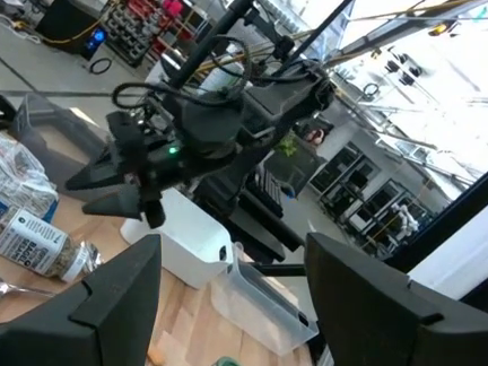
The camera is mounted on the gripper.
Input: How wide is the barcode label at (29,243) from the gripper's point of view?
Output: Best guess: 0.062 meters.
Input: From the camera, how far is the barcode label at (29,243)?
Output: Close to 0.409 meters.
